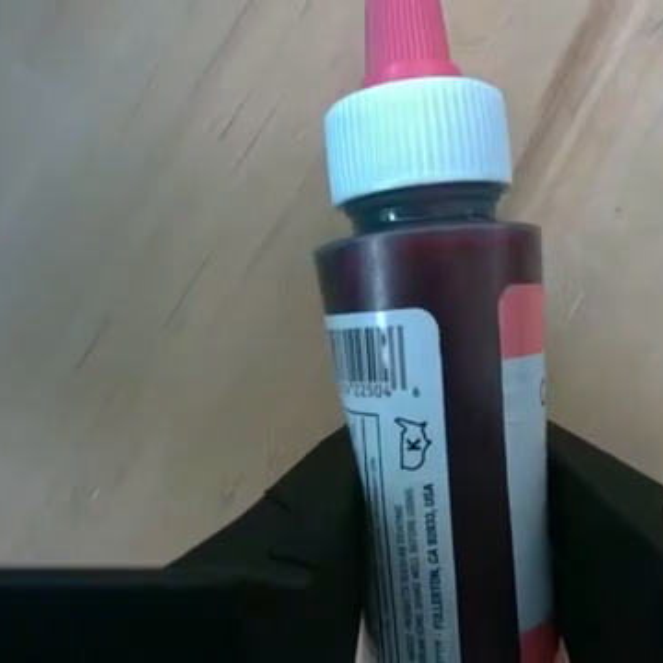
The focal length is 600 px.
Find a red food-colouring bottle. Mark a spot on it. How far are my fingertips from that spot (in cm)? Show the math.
Where the fingertips would meet: pixel (454, 441), depth ≈ 11.0 cm
Red food-colouring bottle: pixel (433, 293), depth ≈ 7.3 cm
Forward = object depth - fingertip depth = 7.3 - 11.0 = -3.7 cm
Right of the fingertips ≈ -0.6 cm
Down from the fingertips ≈ -2.4 cm
Distance = sqrt(forward^2 + right^2 + down^2) = sqrt((-3.7)^2 + (-0.6)^2 + (-2.4)^2) = 4.5 cm
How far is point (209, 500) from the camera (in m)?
0.110
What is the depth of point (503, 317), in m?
0.075
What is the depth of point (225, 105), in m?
0.105
